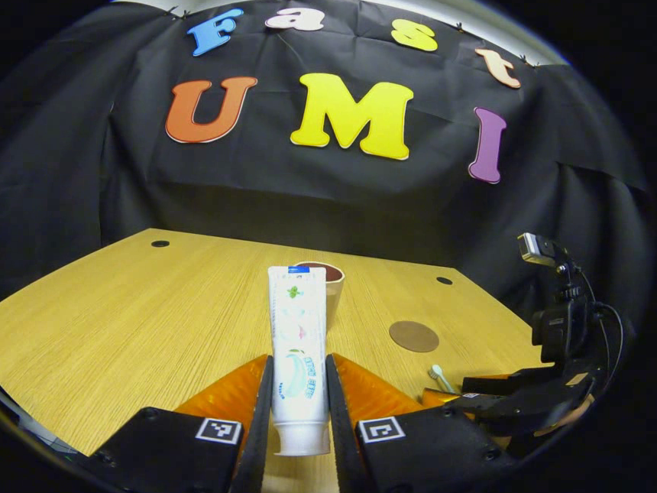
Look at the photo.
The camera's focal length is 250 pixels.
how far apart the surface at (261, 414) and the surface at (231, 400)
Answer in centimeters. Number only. 1.7
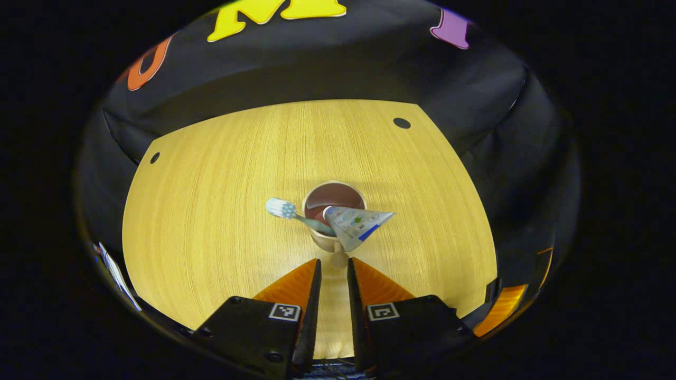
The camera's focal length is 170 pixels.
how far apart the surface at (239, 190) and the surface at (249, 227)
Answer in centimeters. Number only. 9.1
